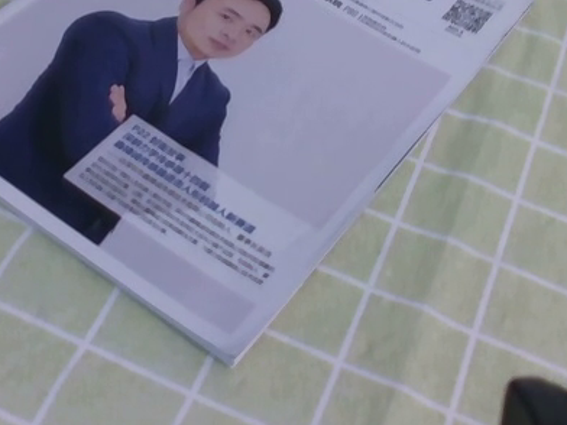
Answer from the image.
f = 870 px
Taking depth into account, point 405,288 and point 389,22 are 17.1 cm apart.
The picture puts point 159,344 at a depth of 35.5 cm.
Point 389,22 has a depth from the camera of 49.0 cm.
Point 405,288 has a depth from the camera of 39.2 cm.
The camera is separated from point 195,149 by 41.7 cm.
